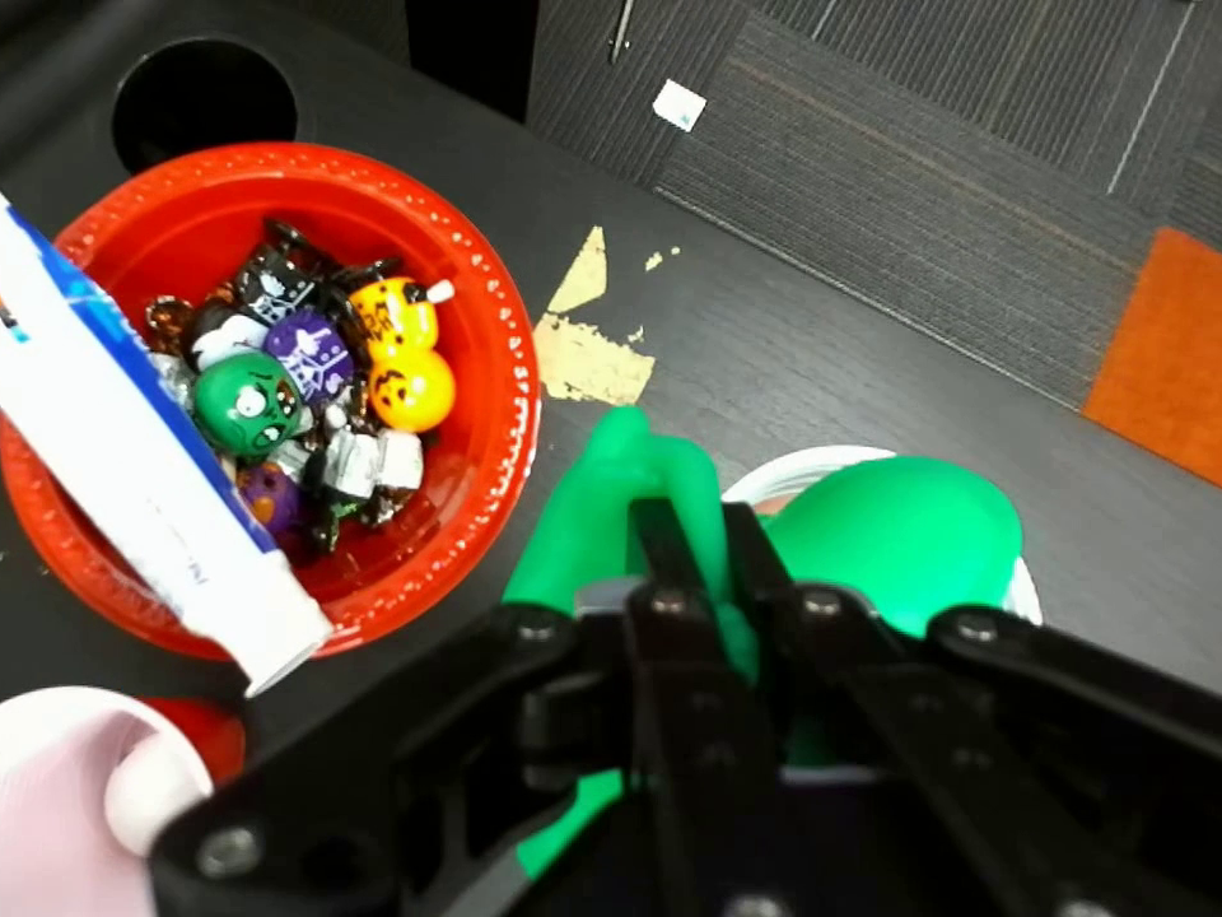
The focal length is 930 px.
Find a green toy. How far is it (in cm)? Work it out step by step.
Position in the image: (247, 399)
Endpoints: (212, 365), (280, 441)
Size in the image = sqrt((280 - 212)^2 + (441 - 365)^2) = 102 px
Physical size: about 3.2 cm
Distance = focal length * physical size / size in the image = 930 * 3.2 / 102 = 29.2 cm
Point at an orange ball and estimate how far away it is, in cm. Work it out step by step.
Position in the image: (411, 380)
Endpoints: (369, 391), (455, 391)
Size in the image = 455 - 369 = 86 px
Physical size: about 3.0 cm
Distance = focal length * physical size / size in the image = 930 * 3.0 / 86 = 32.4 cm
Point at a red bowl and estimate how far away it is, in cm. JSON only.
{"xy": [162, 237], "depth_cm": 32.5}
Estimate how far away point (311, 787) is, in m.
0.092
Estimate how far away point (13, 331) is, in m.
0.280
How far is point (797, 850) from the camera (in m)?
0.076
